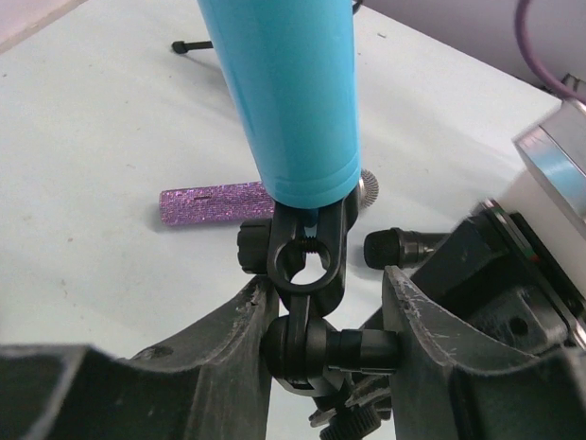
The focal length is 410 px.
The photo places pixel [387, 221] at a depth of 48.4 centimetres.
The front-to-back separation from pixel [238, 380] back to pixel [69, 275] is 34.3 centimetres.
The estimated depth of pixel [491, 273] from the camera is 16.2 centimetres.
